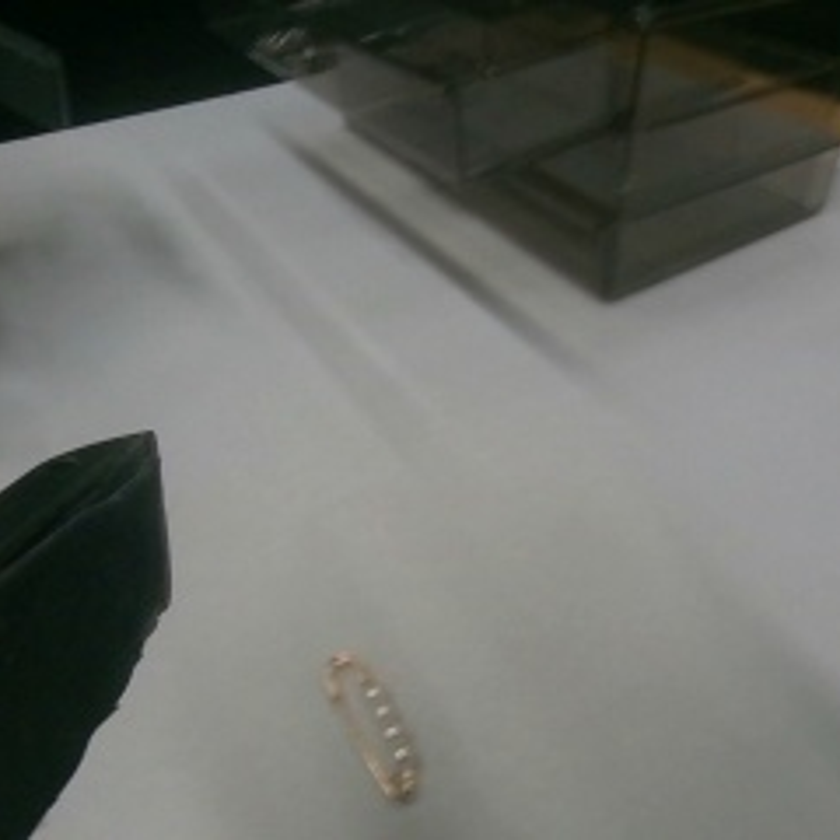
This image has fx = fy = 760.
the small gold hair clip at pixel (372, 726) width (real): 0.013 m
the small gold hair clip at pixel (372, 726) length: 0.040 m
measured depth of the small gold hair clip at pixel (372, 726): 0.178 m
